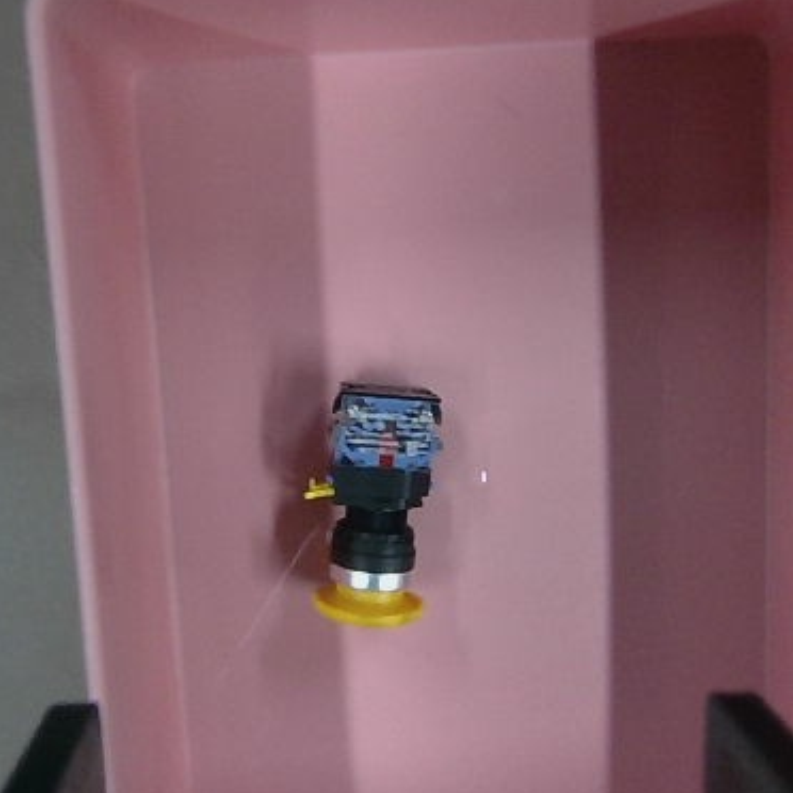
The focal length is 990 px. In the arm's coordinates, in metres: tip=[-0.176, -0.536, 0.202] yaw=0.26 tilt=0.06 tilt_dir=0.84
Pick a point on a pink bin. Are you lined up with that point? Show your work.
Pink bin: at (109, 493)
Where the gripper would land: (338, 501)
Gap right in the image ≈ -0.066 m
Gap up in the image ≈ 0.014 m
Image right, in the arm's axes = (cos(yaw), sin(yaw)) = (cos(0.26), sin(0.26)) = (0.966, 0.257)
Image up, in the arm's axes = (-sin(yaw), cos(yaw)) = (-0.257, 0.966)
Move = gap right · image right + gap up · image up = -0.066 · (0.966, 0.257) + 0.014 · (-0.257, 0.966) = (-0.067, -0.003) m
New position = tip + move = (-0.176, -0.536) + (-0.067, -0.003) = (-0.243, -0.539) m
Length of the move = √((-0.067)² + (-0.003)²) = 0.067 m
Lined up (within 0.02 m)? 0.067 ≥ 0.02, so no
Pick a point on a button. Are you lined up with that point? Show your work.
Button: at (378, 502)
Where the gripper would land: (338, 501)
Gap right in the image ≈ 0.012 m
Gap up in the image ≈ 0.000 m
Image right, in the arm's axes = (cos(yaw), sin(yaw)) = (cos(0.26), sin(0.26)) = (0.966, 0.257)
Image up, in the arm's axes = (-sin(yaw), cos(yaw)) = (-0.257, 0.966)
Move = gap right · image right + gap up · image up = 0.012 · (0.966, 0.257) + 0.000 · (-0.257, 0.966) = (0.012, 0.003) m
New position = tip + move = (-0.176, -0.536) + (0.012, 0.003) = (-0.164, -0.533) m
Length of the move = √(0.012² + 0.003²) = 0.012 m
Lined up (within 0.02 m)? 0.012 < 0.02, so yes
